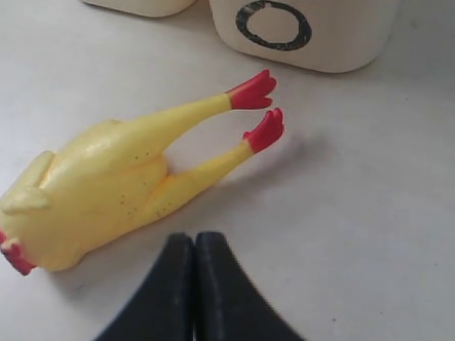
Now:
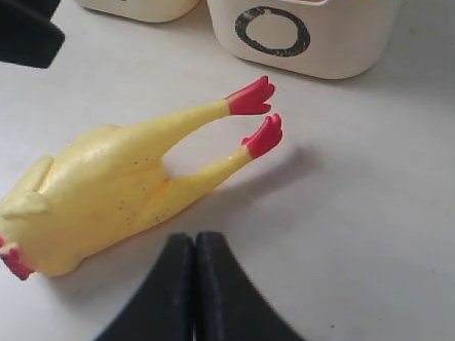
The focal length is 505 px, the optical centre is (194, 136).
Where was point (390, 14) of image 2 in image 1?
[392, 7]
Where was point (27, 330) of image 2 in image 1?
[29, 325]
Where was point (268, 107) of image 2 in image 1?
[269, 101]
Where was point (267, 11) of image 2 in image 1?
[268, 5]
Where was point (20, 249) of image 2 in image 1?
[21, 244]
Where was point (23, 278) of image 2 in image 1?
[24, 273]
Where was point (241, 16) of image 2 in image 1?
[242, 10]
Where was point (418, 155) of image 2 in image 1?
[420, 149]
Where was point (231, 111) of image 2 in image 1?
[232, 105]
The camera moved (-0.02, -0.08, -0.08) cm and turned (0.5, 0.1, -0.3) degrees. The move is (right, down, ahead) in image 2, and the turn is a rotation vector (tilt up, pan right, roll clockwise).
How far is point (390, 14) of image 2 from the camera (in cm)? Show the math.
Match in image 1: (392, 7)
Lens distortion: small
Corrected for the turn = (392, 7) rotated by (-0.5, -0.1, 0.3) degrees = (391, 13)
Parallax in x = 391 - 390 = 1 px, too small to triangulate
Depth by eye ≈ 38.9 cm
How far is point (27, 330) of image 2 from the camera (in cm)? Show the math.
Match in image 1: (29, 325)
Lens distortion: small
Corrected for the turn = (29, 325) rotated by (-0.5, -0.1, 0.3) degrees = (26, 329)
Parallax in x = 26 - 27 = -1 px, too small to triangulate
Depth by eye ≈ 36.2 cm
